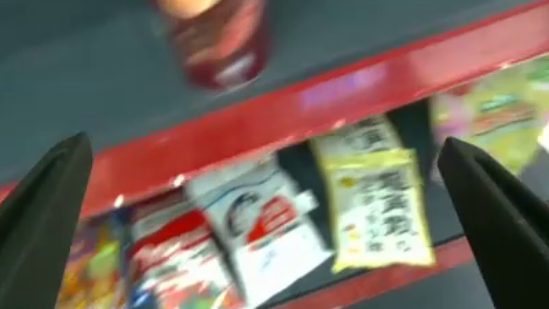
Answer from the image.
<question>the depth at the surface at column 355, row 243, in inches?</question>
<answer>25.7 in</answer>
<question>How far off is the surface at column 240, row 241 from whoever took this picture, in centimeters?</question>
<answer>65.9 cm</answer>
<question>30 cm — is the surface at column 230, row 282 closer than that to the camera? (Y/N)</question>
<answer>N</answer>
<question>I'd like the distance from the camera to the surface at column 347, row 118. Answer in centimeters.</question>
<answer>32.1 cm</answer>
